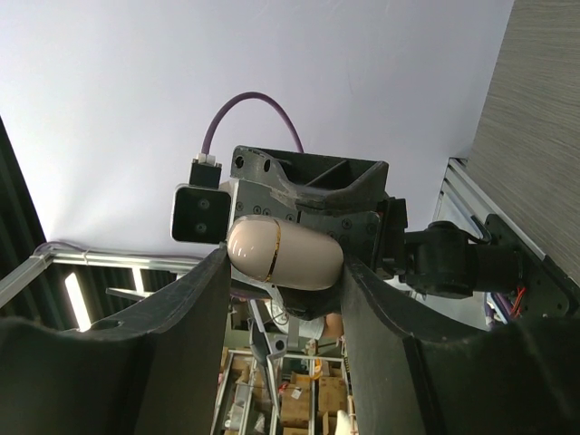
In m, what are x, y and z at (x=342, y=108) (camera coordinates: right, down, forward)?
(0.096, -0.206, 0.670)

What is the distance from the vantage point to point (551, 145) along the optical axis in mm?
412

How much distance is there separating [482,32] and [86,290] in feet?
10.047

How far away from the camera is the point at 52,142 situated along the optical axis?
72.3 cm

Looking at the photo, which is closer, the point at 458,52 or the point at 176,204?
the point at 176,204

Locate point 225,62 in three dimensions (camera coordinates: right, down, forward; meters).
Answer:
(-0.119, -0.279, 0.636)

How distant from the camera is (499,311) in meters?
0.494

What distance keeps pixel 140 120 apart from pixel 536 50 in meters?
0.658

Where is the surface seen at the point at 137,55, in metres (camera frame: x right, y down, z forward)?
(-0.278, -0.291, 0.634)

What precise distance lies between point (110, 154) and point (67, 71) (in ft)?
0.547

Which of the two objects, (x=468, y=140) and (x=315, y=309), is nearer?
(x=315, y=309)

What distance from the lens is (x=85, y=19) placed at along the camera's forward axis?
0.607 m

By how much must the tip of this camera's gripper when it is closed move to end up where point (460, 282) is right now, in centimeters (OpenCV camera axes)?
(20.0, 5.8, 26.1)

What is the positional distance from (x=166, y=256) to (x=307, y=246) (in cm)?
79.0

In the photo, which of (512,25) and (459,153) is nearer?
(512,25)

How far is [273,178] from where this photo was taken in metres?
0.198

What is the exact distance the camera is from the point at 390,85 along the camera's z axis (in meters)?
0.647

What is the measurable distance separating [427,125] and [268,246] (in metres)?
0.644

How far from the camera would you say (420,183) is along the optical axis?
0.739 m

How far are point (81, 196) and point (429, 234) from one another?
0.730 metres

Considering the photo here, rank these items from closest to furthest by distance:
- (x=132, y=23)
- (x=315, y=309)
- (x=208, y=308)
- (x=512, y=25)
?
(x=208, y=308) < (x=315, y=309) < (x=512, y=25) < (x=132, y=23)

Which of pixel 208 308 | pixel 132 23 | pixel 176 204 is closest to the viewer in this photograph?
pixel 208 308

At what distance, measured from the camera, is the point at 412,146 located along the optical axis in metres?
0.701

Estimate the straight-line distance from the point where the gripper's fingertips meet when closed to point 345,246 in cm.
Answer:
6.2

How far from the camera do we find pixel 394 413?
7.2 cm

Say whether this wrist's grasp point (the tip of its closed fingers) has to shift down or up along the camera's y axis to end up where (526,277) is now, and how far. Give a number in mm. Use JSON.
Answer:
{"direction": "down", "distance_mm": 55}

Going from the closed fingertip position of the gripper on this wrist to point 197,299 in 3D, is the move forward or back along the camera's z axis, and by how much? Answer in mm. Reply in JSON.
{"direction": "back", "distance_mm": 58}
